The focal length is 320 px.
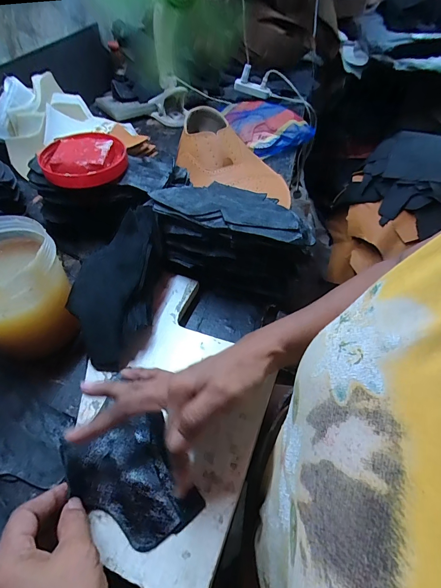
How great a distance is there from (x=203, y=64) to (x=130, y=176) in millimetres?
579

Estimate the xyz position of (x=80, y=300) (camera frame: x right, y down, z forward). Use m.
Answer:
(-0.158, 0.007, 0.366)

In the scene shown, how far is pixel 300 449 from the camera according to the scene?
0.643 ft

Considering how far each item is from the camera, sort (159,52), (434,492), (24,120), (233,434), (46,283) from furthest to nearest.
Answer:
(159,52) → (24,120) → (46,283) → (233,434) → (434,492)

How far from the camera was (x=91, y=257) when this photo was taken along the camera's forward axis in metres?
0.402

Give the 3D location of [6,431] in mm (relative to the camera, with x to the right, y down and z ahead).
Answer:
(-218, 141, 329)

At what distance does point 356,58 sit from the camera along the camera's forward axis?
107.6 centimetres

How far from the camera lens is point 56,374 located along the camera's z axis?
378mm

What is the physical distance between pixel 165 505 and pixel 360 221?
89.2cm

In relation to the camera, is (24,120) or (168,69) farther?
(168,69)

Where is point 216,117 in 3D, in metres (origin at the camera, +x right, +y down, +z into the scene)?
(-0.008, -0.363, 0.664)

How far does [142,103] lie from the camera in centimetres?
85.0

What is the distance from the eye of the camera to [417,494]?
0.133 meters

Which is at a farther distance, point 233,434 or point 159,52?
point 159,52

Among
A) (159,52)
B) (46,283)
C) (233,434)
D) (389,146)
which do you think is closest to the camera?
(233,434)

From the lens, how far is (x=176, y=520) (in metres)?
0.261

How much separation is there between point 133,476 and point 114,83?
958 mm

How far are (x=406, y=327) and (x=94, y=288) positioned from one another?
12.22 inches

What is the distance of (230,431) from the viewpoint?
0.306 metres

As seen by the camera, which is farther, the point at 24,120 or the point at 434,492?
the point at 24,120

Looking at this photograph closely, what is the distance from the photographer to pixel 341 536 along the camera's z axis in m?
0.146

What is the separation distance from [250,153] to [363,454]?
2.085 ft

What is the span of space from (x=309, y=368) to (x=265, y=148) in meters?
0.612
